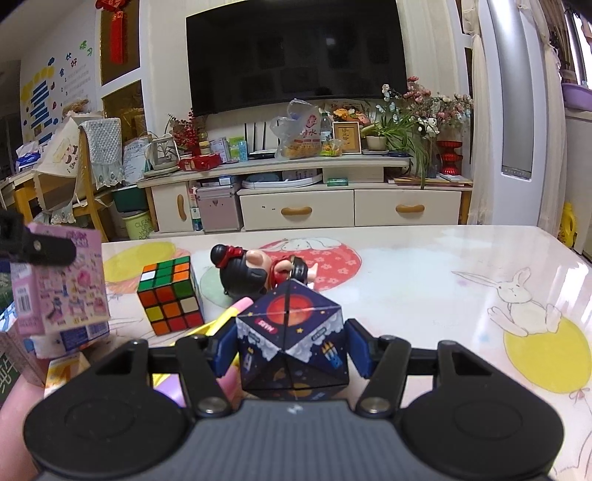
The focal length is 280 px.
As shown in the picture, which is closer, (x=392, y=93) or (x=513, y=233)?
(x=513, y=233)

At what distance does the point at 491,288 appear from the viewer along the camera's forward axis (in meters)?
0.234

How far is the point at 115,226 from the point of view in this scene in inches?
61.91

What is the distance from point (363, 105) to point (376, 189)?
50.5cm

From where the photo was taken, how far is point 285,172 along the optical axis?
126.2cm

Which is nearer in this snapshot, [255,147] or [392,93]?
[392,93]

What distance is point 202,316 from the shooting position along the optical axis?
0.235 m

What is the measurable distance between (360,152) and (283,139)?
0.369 m

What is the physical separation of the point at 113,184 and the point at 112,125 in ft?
1.202

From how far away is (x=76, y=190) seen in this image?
3.739ft

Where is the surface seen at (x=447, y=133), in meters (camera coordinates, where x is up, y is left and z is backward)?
(0.643, -0.787, -1.157)

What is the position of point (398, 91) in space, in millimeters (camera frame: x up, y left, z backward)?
(845, -524, -1139)

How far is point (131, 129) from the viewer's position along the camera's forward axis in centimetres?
138.9

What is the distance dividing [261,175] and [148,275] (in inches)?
44.26

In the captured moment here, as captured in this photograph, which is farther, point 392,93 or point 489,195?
point 392,93

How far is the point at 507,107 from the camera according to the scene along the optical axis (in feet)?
2.581

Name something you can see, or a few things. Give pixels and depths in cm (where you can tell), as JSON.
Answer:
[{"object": "dark blue space-print cube", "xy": [293, 340]}, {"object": "table", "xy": [444, 281], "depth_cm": 25.8}, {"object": "TV cabinet", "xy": [314, 200], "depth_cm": 120.5}]

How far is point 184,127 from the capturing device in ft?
4.409
